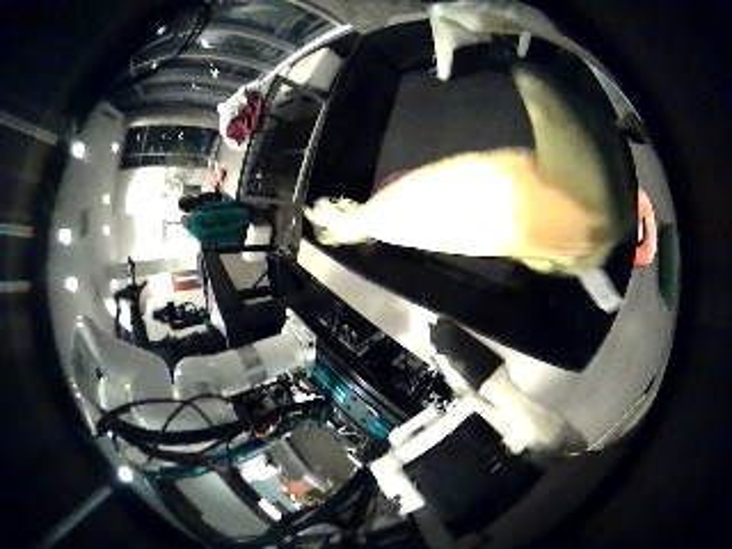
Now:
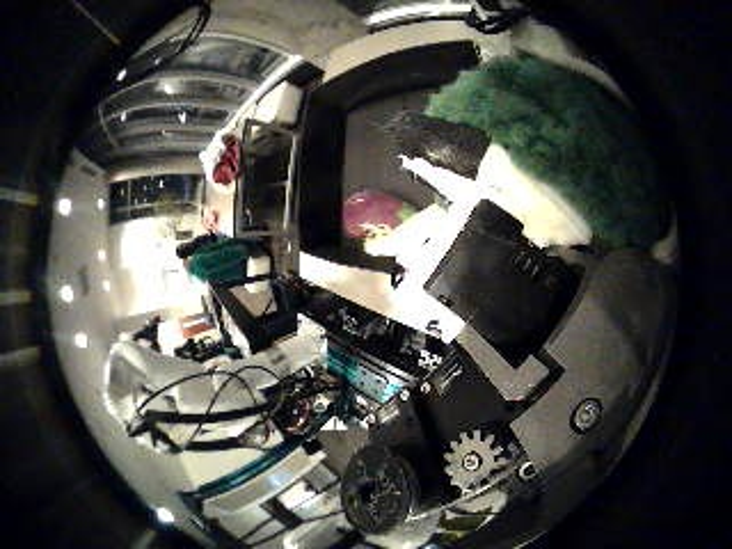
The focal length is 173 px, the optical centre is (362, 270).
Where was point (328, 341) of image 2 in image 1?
[317, 352]
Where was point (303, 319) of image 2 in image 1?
[291, 315]
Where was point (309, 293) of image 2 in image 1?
[307, 279]
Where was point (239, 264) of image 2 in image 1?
[237, 229]
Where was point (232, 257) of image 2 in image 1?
[232, 220]
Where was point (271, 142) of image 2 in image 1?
[298, 106]
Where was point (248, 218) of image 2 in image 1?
[257, 182]
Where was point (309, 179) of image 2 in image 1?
[337, 137]
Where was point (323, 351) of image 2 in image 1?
[310, 359]
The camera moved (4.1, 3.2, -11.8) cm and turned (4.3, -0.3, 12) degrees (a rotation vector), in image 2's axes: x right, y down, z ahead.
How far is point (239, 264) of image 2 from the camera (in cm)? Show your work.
Match in image 1: (237, 229)
Lens distortion: too large to triangulate
Estimated depth ≈ 172.7 cm
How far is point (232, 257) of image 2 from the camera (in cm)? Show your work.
Match in image 1: (232, 220)
Lens distortion: too large to triangulate
Estimated depth ≈ 165.0 cm
